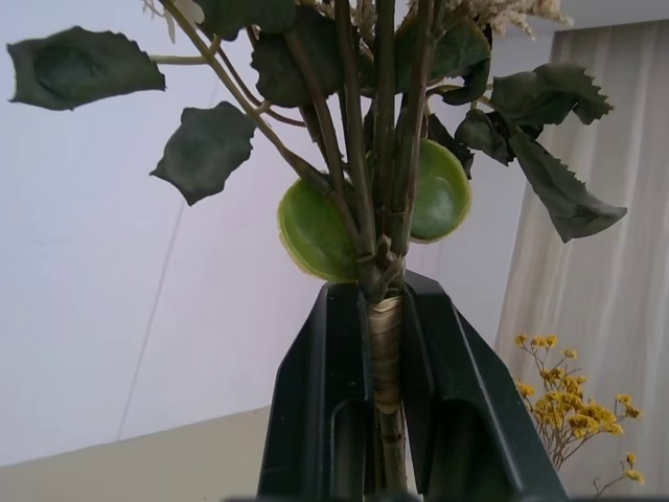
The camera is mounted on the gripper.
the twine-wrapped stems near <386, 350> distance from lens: 3.4 inches.
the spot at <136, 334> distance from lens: 23.8 inches.
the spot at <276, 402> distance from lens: 2.5 inches.
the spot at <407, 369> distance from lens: 3.1 inches.
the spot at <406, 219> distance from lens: 3.4 inches.
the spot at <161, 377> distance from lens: 25.9 inches.
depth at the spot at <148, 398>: 25.2 inches.
